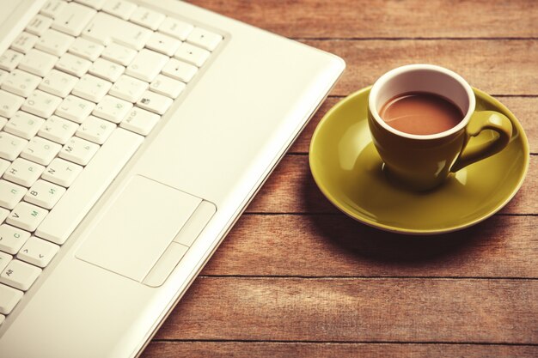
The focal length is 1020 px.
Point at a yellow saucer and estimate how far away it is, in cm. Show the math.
Position in the image: (400, 205)
Edge pixels: (309, 162), (517, 190)
Size in the image = √((517 - 309)² + (190 - 162)²) = 210 px
Real size ≈ 14.2 cm
Distance from the camera = focal length · real size / size in the image = 1020 · 14.2 / 210 = 69.0 cm
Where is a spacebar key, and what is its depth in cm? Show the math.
Position in the image: (88, 186)
Edge pixels: (46, 239), (132, 133)
Size in the image = √((132 - 46)² + (239 - 133)²) = 136 px
Real size ≈ 8.9 cm
Distance from the camera = focal length · real size / size in the image = 1020 · 8.9 / 136 = 66.8 cm
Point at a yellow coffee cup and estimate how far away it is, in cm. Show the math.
Position in the image: (437, 147)
Edge pixels: (368, 109), (504, 147)
Size in the image = √((504 - 368)² + (147 - 109)²) = 141 px
Real size ≈ 9.2 cm
Distance from the camera = focal length · real size / size in the image = 1020 · 9.2 / 141 = 66.6 cm
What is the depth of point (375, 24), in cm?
80.4
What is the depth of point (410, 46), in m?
0.787
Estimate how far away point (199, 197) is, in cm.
67.0
